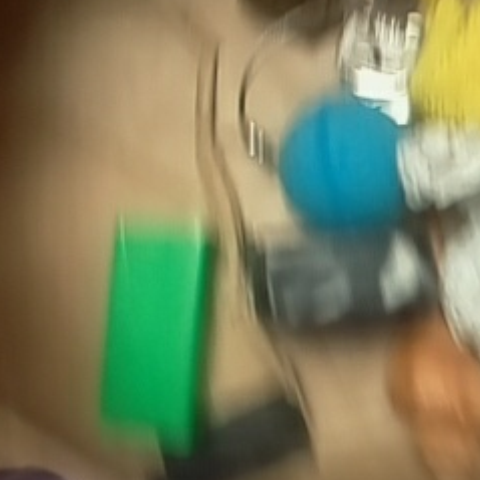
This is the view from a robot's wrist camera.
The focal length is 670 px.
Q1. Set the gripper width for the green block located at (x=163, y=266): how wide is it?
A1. 3.1 cm

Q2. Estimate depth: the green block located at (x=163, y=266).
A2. 20.7 cm

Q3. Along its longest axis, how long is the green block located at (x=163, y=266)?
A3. 6.6 cm

